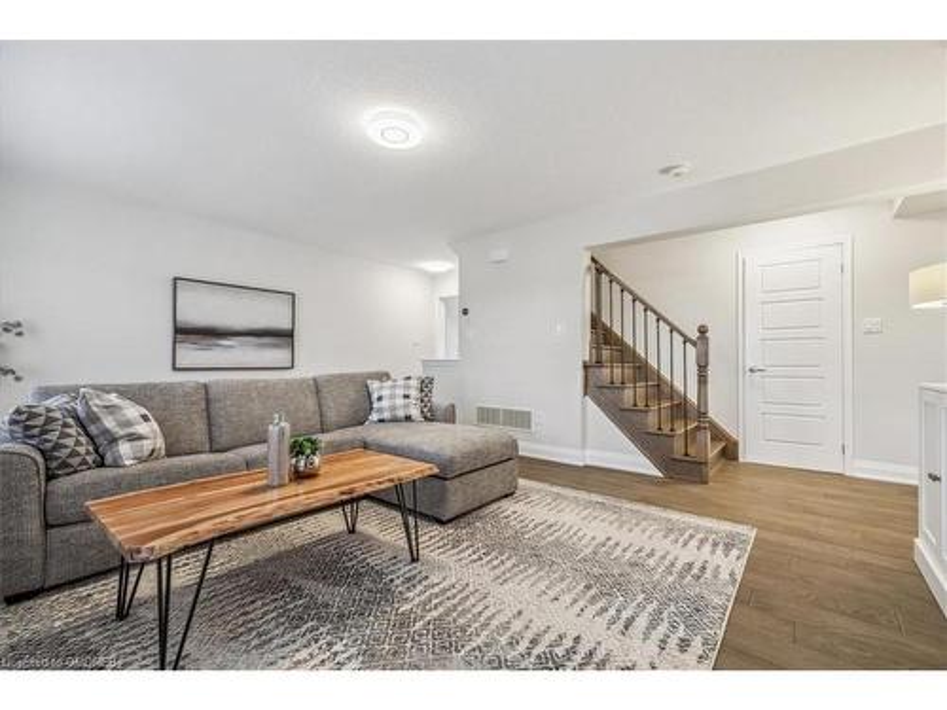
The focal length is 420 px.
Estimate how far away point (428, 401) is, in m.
3.461
